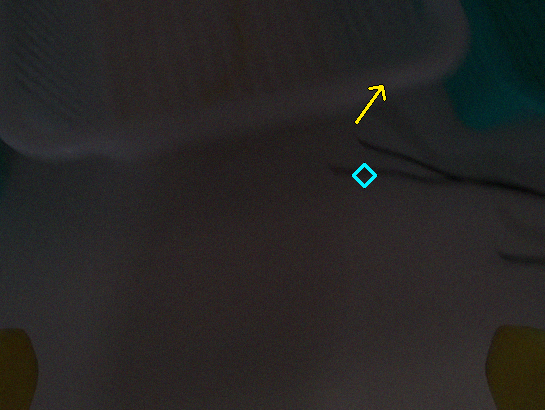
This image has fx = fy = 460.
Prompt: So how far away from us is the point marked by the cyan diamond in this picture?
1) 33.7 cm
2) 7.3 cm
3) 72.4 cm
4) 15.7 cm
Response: 1)

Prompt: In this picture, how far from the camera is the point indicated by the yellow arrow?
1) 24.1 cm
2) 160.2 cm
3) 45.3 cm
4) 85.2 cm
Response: 1)

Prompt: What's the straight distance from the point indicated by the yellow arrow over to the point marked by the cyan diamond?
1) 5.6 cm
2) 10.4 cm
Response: 2)

